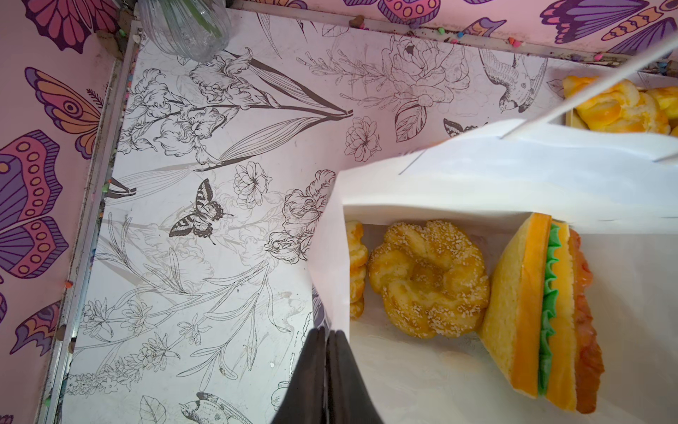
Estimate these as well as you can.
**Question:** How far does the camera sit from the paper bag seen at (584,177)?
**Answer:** 13.8 centimeters.

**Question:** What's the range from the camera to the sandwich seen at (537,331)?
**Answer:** 17.0 centimeters.

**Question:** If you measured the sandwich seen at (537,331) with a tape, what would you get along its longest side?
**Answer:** 12.2 centimeters.

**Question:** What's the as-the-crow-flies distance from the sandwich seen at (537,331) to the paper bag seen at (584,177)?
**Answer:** 10.5 centimeters.

